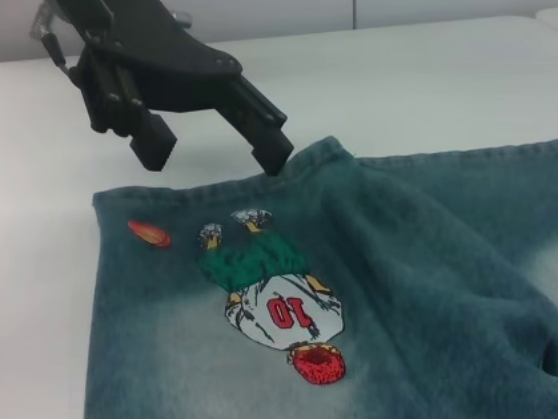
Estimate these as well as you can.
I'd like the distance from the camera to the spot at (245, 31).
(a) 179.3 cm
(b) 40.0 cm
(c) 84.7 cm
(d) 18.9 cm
(c) 84.7 cm
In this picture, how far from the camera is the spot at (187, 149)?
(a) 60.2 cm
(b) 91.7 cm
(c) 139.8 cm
(a) 60.2 cm
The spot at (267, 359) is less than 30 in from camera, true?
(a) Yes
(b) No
(a) Yes
